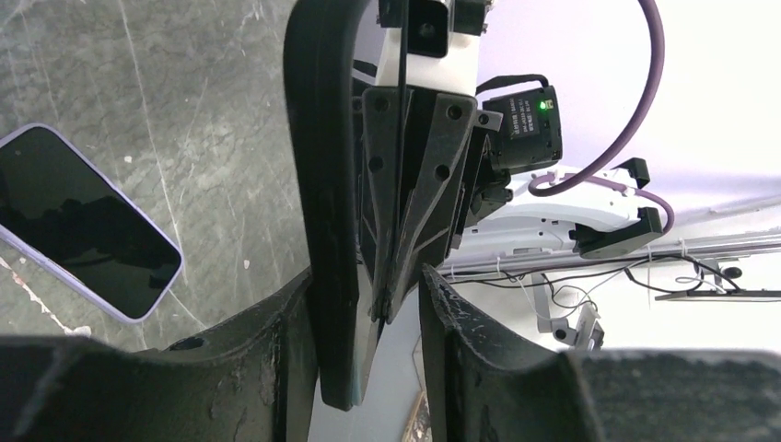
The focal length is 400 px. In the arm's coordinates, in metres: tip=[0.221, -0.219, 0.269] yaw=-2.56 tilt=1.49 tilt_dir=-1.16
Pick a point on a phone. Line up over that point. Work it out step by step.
Phone: pixel (74, 225)
Going straight down, the gripper lands at: (10, 330)
Gap right in the image: about 0.002 m
Gap up in the image: about 0.074 m
Image right, in the arm's axes = (cos(yaw), sin(yaw)) = (cos(-2.56), sin(-2.56)) = (-0.836, -0.549)
Image up, in the arm's axes = (-sin(yaw), cos(yaw)) = (0.549, -0.836)
Move = gap right * image right + gap up * image up = 0.002 * (-0.836, -0.549) + 0.074 * (0.549, -0.836) = (0.039, -0.063) m
New position = tip + move = (0.221, -0.219) + (0.039, -0.063) = (0.260, -0.282) m
Length of the move = sqrt(0.039^2 + (-0.063)^2) = 0.074 m
Lined up before the move (within 0.02 m)? 0.074 >= 0.02, so no
